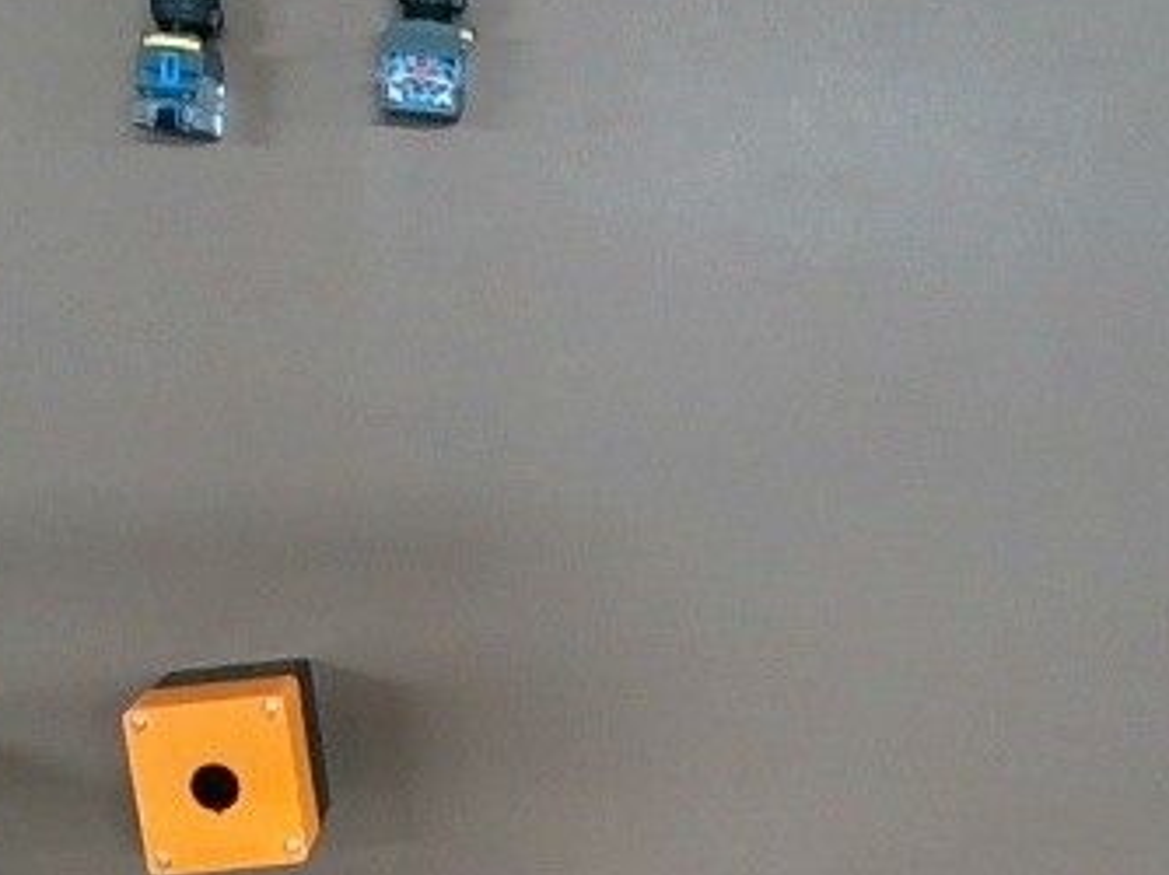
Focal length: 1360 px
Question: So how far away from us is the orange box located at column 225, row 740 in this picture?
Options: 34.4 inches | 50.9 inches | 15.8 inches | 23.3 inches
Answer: 23.3 inches

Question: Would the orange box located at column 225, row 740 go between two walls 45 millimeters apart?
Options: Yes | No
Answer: No

